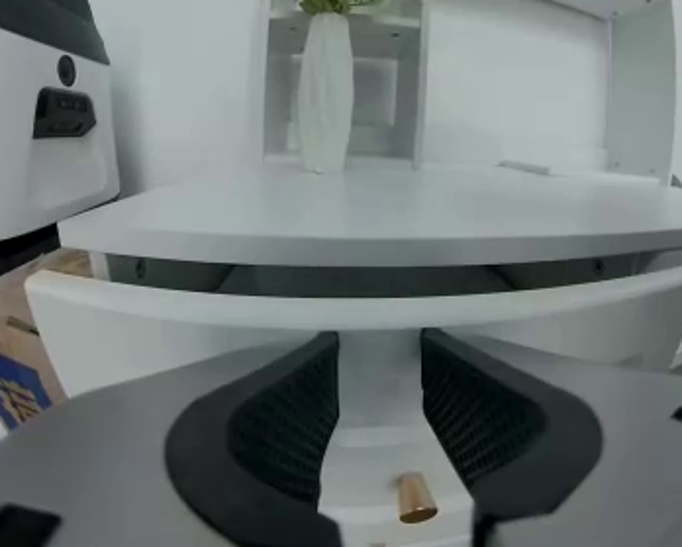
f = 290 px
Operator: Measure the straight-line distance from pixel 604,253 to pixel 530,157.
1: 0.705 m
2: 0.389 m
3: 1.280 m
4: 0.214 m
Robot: 1: 0.705 m
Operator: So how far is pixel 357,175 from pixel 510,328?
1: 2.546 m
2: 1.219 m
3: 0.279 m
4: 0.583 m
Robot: 3: 0.279 m
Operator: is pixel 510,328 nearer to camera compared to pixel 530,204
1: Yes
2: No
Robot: 1: Yes
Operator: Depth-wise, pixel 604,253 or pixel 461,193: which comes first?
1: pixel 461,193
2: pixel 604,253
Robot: 2: pixel 604,253
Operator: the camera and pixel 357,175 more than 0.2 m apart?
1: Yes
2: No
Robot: 1: Yes
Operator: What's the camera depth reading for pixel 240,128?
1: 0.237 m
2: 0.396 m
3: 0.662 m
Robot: 3: 0.662 m
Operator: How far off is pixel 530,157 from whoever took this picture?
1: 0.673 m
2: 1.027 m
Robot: 1: 0.673 m
